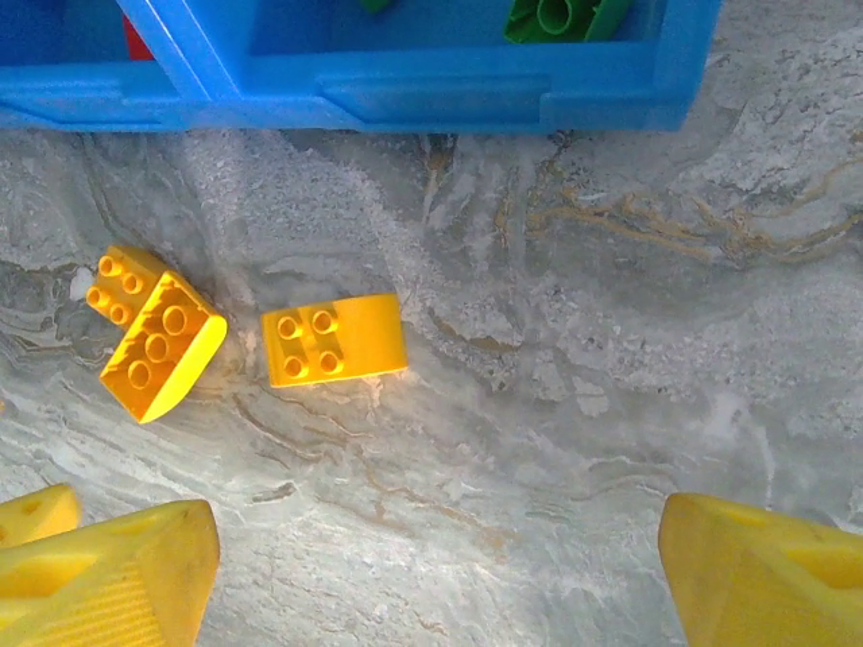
Of the yellow lego at <348, 337> or the green lego at <537, 20>, which one would someone be wrong to call the one on the right in this photo? The yellow lego.
Would a gripper moving from the yellow lego at <348, 337> to the green lego at <537, 20> need to go leftward in the frame? No.
